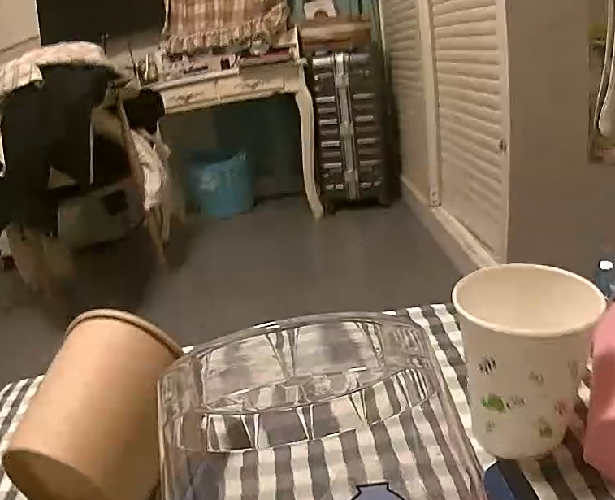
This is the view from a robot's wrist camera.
please estimate depth for pixel x=278, y=250
[cm] Reply in plain English. -> The range from the camera to pixel x=278, y=250 is 197.7 centimetres.
Locate a brown paper cup and estimate the distance from the camera (cm). -> x=83, y=418, 20.0 centimetres
